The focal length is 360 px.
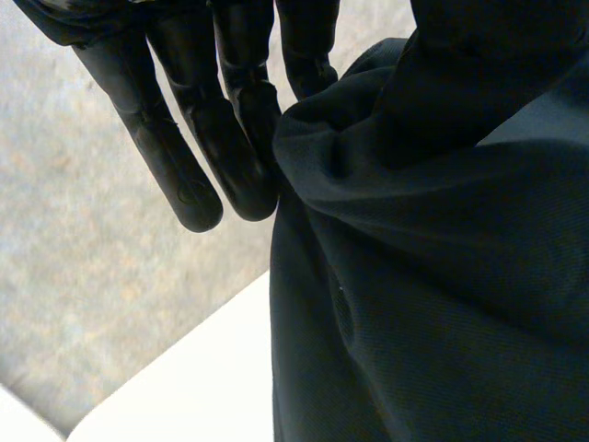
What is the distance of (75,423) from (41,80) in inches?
24.86

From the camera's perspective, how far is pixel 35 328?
0.647 meters

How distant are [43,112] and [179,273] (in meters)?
0.369

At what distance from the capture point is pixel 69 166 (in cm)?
63.6

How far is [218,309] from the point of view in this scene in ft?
2.539

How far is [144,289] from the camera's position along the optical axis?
71.1 centimetres

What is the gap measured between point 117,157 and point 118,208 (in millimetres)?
95

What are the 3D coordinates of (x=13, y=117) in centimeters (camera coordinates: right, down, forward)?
(-47.0, -17.8, 59.7)

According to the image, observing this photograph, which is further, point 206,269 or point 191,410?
point 206,269

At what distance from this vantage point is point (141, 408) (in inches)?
23.92

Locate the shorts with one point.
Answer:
(433, 276)

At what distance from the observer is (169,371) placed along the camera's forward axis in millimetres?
659

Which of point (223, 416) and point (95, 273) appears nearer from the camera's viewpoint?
point (223, 416)

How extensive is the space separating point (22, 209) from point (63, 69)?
251mm

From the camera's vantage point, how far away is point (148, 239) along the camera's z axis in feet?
2.303

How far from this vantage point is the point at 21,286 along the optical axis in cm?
63.1

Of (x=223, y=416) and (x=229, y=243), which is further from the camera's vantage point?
(x=229, y=243)

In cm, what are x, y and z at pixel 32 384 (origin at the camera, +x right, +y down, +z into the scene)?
(-48.1, 29.4, 65.6)
